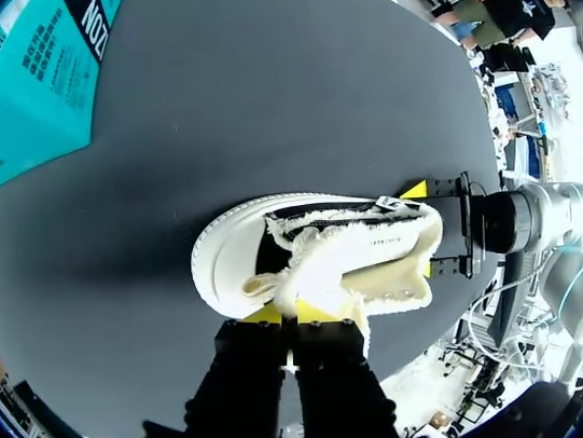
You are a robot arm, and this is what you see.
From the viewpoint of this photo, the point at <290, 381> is 22.4cm away.
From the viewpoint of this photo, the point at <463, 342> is 123.3cm away.
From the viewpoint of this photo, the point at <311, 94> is 21.9cm away.
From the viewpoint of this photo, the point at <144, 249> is 16.9cm away.
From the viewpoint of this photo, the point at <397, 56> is 26.8cm away.
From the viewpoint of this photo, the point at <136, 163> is 16.3cm away.
